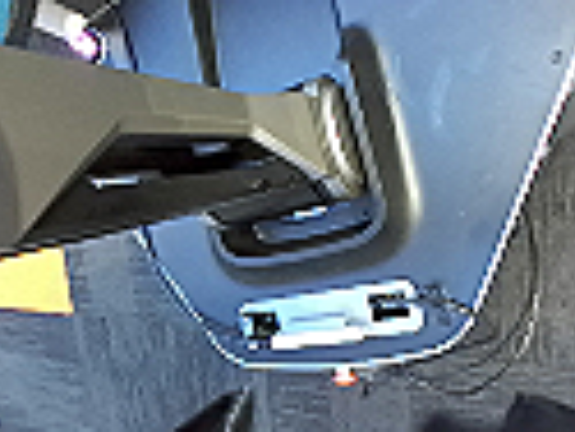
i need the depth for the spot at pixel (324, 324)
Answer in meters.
around 0.442 meters

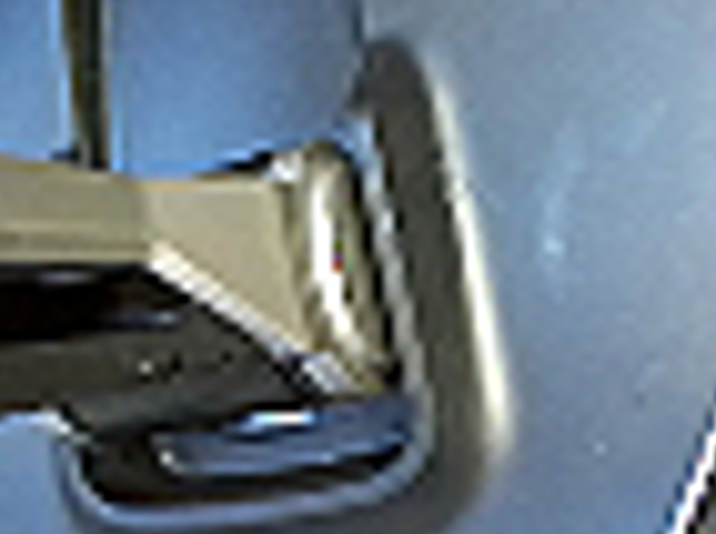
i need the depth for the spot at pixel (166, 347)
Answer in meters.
around 0.317 meters

